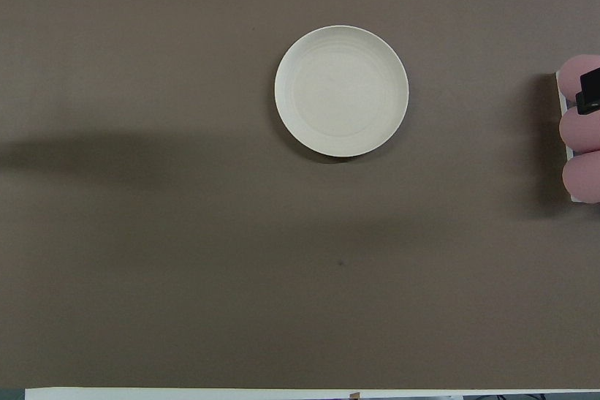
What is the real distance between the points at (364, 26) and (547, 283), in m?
0.528
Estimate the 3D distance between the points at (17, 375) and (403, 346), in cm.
62.6
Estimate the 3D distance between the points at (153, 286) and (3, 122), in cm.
37.7
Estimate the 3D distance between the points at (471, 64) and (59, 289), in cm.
79.9
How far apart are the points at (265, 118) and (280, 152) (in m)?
0.065
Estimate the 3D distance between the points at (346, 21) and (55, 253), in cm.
63.7
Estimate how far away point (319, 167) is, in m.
0.851
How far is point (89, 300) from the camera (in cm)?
83.2
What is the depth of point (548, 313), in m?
0.820
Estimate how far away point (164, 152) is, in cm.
85.3
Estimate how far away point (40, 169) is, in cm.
84.8
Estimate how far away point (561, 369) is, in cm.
81.4
